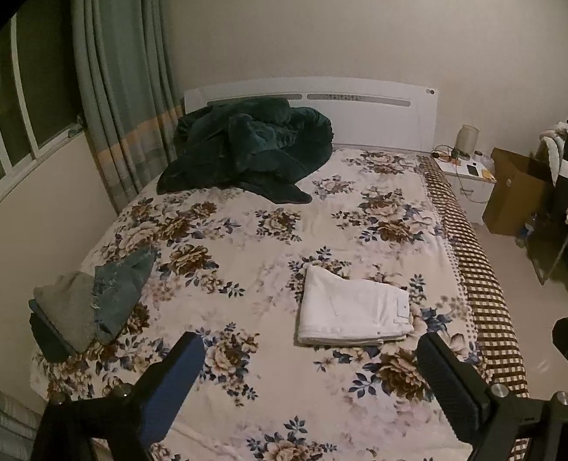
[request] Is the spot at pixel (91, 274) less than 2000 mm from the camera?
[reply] Yes.
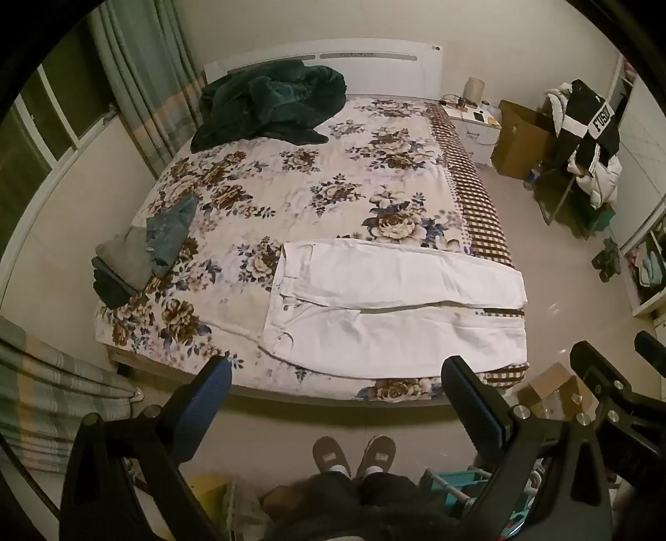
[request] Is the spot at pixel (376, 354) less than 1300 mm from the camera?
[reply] Yes.
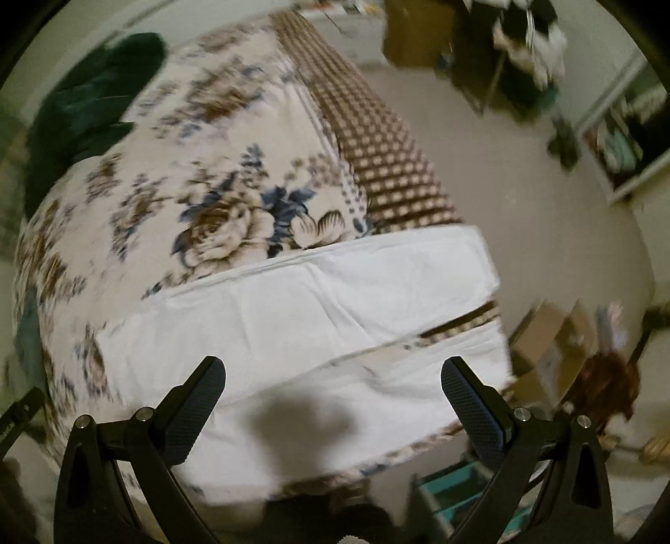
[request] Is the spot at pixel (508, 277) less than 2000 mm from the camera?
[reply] Yes.
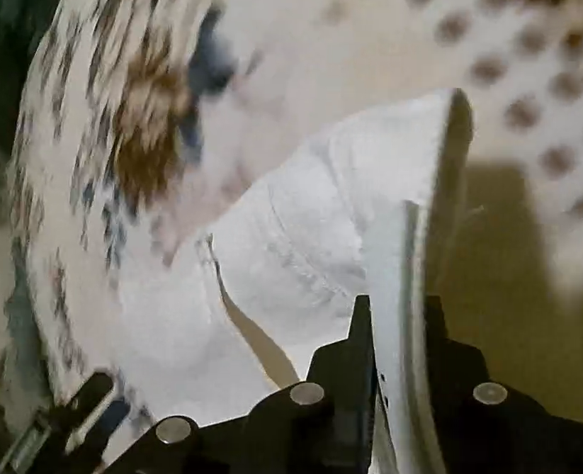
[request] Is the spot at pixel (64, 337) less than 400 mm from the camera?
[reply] No.
